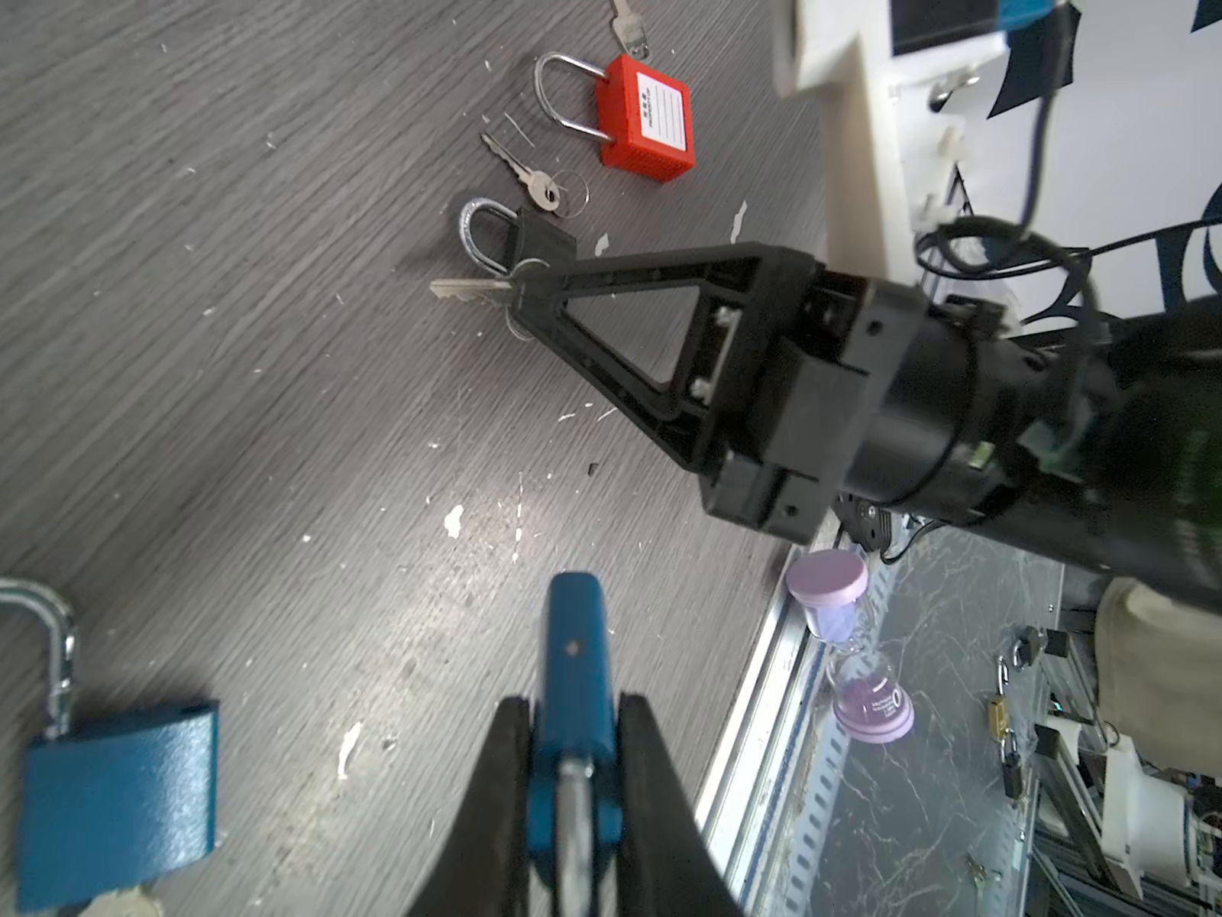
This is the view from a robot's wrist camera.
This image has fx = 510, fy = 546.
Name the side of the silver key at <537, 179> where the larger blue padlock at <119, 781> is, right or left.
left
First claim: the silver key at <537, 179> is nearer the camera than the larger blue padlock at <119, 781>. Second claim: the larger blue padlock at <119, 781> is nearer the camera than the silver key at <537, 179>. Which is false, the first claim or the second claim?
the first claim
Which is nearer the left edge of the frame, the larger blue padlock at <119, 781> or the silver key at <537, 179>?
the larger blue padlock
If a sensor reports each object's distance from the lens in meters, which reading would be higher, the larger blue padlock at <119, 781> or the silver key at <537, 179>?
the silver key
